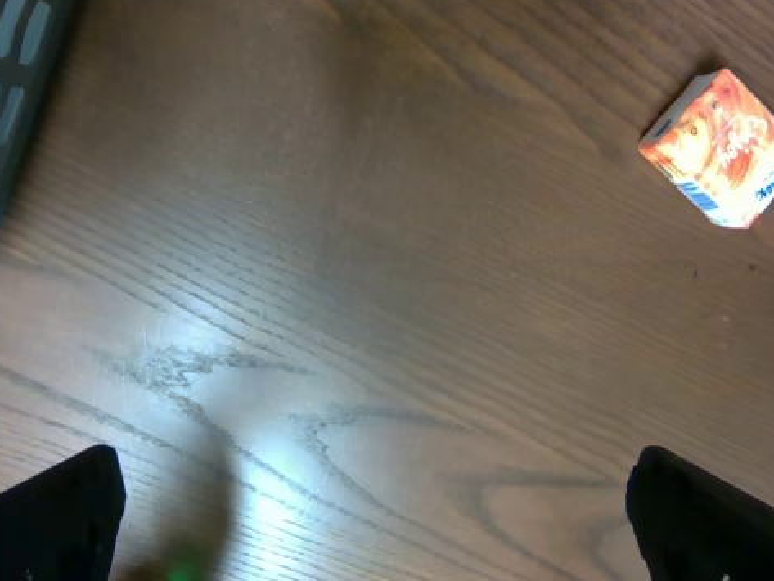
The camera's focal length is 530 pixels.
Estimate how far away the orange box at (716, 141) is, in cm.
28.8
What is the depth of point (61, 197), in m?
0.27
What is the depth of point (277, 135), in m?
0.28
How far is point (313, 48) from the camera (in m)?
0.27
